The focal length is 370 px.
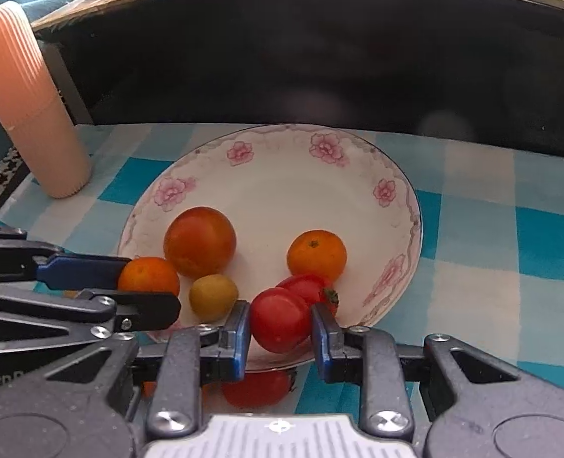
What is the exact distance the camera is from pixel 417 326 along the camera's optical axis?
0.634ft

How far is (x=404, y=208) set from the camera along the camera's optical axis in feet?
0.685

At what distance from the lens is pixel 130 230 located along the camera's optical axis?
0.755 feet

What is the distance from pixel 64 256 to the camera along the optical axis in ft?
0.519

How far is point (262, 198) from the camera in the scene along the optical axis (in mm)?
262

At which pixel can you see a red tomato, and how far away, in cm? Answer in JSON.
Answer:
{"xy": [280, 320], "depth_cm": 13.2}

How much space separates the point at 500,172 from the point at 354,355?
22.1cm

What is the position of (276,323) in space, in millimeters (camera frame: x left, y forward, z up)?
(2, 132, -34)

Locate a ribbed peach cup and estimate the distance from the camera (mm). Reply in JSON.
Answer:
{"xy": [28, 103], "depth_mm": 237}

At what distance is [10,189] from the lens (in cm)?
32.8

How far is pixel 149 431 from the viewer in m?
0.055

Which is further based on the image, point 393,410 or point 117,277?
point 117,277

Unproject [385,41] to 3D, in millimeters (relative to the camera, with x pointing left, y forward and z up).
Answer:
(-70, 222, 127)

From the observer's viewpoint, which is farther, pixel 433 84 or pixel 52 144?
pixel 52 144

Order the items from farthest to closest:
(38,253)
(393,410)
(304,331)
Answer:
(38,253) > (304,331) > (393,410)

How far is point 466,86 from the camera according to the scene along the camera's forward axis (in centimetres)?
22.8

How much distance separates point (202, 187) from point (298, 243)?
0.334ft

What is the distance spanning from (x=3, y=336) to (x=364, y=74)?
0.861ft

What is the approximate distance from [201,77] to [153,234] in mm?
148
